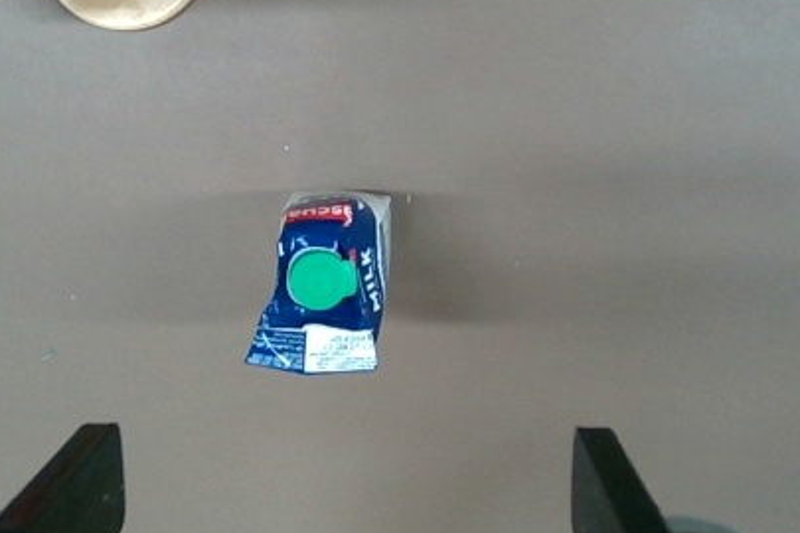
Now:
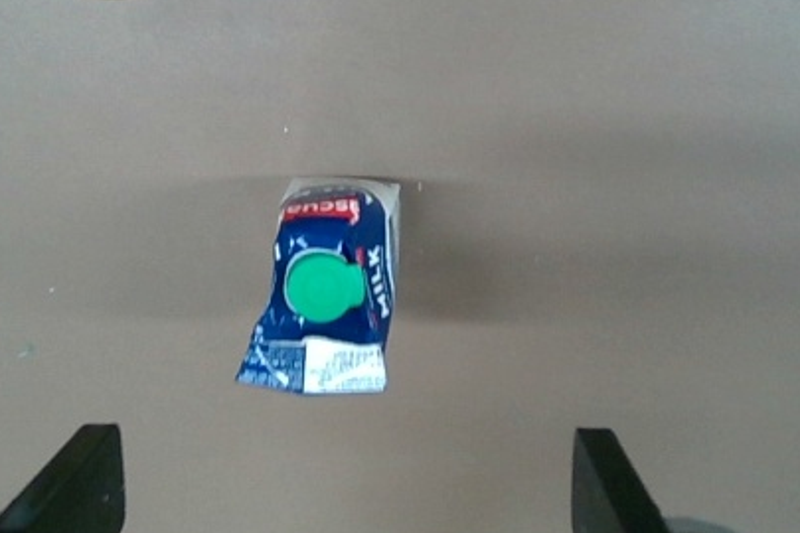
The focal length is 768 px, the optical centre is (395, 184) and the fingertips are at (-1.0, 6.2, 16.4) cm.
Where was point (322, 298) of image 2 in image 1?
[320, 290]
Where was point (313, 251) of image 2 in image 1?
[311, 249]
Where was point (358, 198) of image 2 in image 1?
[351, 204]
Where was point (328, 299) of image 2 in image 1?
[325, 290]
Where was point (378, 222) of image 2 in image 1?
[369, 226]
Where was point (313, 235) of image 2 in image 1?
[311, 235]
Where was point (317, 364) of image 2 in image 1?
[316, 348]
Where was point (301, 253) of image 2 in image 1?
[301, 251]
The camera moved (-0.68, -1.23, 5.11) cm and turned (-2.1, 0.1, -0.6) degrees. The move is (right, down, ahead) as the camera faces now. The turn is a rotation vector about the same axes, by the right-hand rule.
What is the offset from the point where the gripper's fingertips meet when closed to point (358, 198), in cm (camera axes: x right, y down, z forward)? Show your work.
In image 1: (351, 204)
Lens distortion: small
Without the rotation = (351, 204) rotated by (2.1, -0.1, 0.6) degrees = (350, 175)
Disparity in y = 175 - 198 = -23 px
Pixels from centre = 175 - 184 = -9 px
Depth = (focal length · move down - pixels from centre · move ahead) / disparity = (768 · (-1.23) - (-9) · 5.11) / (-23) = (-944.64 - (-45.99)) / (-23) = -898.65 / (-23) = 39.1 cm
Right of the camera = (x - centre x) · depth / focal length = (358 - 395) · 39.1 / 768 = -1.9 cm
Down from the camera = (y - centre y) · depth / focal length = (198 - 184) · 39.1 / 768 = 0.7 cm
From the fingertips = (right, down, depth) - fingertips = (-1.9, 0.7, 39.1) - (-1.0, 6.2, 16.4) = (-0.9, -5.5, 22.7) cm
If I closed now, would that point be between the fingertips? no
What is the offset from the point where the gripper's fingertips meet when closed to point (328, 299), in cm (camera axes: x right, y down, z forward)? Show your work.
In image 1: (325, 290)
Lens distortion: small
Without the rotation = (325, 290) rotated by (2.1, -0.1, 0.6) degrees = (323, 261)
Disparity in y = 261 - 299 = -38 px
Pixels from centre = 261 - 184 = 77 px
Depth = (focal length · move down - pixels from centre · move ahead) / disparity = (768 · (-1.23) - 77 · 5.11) / (-38) = (-944.64 - 393.47) / (-38) = -1338.11 / (-38) = 35.2 cm
Right of the camera = (x - centre x) · depth / focal length = (328 - 395) · 35.2 / 768 = -3.1 cm
Down from the camera = (y - centre y) · depth / focal length = (299 - 184) · 35.2 / 768 = 5.3 cm
From the fingertips = (right, down, depth) - fingertips = (-3.1, 5.3, 35.2) - (-1.0, 6.2, 16.4) = (-2.1, -0.9, 18.8) cm
If I closed now, would that point be between the fingertips? no
